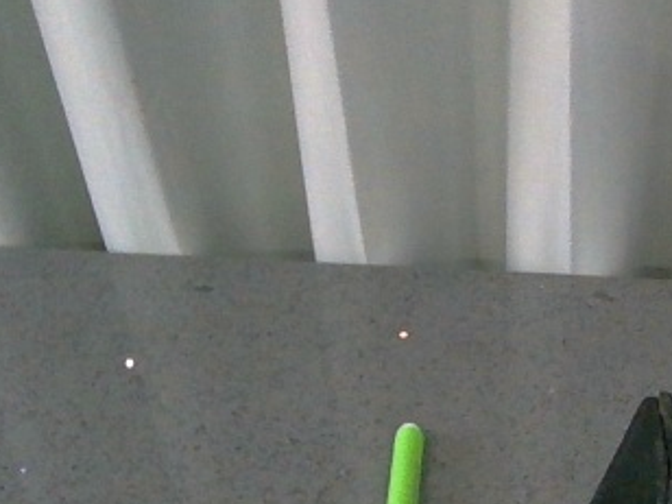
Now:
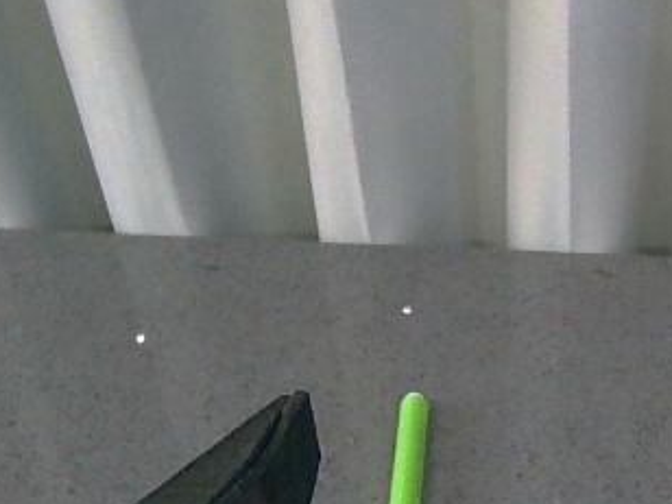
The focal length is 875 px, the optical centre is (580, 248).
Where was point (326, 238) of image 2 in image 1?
[321, 258]
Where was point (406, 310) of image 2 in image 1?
[403, 335]
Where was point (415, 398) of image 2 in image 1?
[411, 428]
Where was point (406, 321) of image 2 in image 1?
[403, 346]
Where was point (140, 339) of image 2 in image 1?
[129, 363]
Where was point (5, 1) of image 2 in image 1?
out of view
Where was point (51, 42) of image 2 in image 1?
[41, 57]
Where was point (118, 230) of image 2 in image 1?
[110, 248]
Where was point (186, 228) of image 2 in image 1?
[179, 246]
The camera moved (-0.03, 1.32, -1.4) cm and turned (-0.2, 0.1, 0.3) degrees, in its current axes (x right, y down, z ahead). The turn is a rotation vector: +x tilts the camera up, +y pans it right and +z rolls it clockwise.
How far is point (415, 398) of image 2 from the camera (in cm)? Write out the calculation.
Same point in image 1: (411, 428)
Lens distortion: small
Corrected for the turn = (411, 428) rotated by (0.2, -0.1, -0.3) degrees = (410, 426)
Shift in y = 426 - 398 = 28 px
Pixels from centre = 426 - 248 = 178 px
Depth = (focal length * move down - pixels from centre * move ahead) / shift = (875 * 1.32 - 178 * (-1.4)) / 28 = (1155 - (-249.2)) / 28 = 1404.2 / 28 = 50.1 cm
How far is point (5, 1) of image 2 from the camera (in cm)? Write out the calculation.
Same point in image 1: out of view, so can't triangulate
Depth by eye: about 60.2 cm
